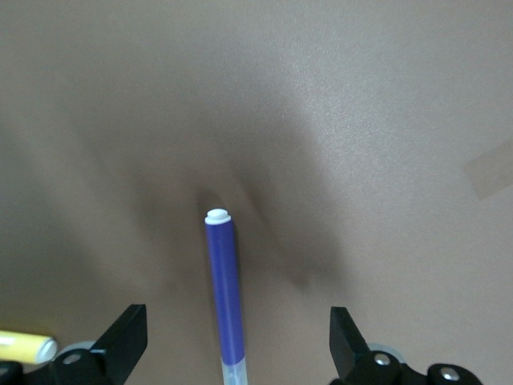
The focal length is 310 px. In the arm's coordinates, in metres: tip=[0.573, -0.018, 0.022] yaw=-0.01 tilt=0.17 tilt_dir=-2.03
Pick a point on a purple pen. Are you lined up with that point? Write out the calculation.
Purple pen: at (224, 300)
Going straight down, the gripper lands at: (246, 283)
Gap right in the picture ≈ -0.013 m
Gap up in the picture ≈ -0.006 m
Picture right, in the arm's axes = (cos(yaw), sin(yaw)) = (cos(-0.01), sin(-0.01)) = (1.000, -0.010)
Picture up, in the arm's axes = (-sin(yaw), cos(yaw)) = (0.010, 1.000)
Move = gap right * picture right + gap up * picture up = -0.013 * (1.000, -0.010) + (-0.006) * (0.010, 1.000) = (-0.013, -0.006) m
New position = tip + move = (0.573, -0.018) + (-0.013, -0.006) = (0.560, -0.024) m
Distance to move = sqrt((-0.013)^2 + (-0.006)^2) = 0.014 m
Lined up (within 0.02 m)? 0.014 < 0.02, so yes
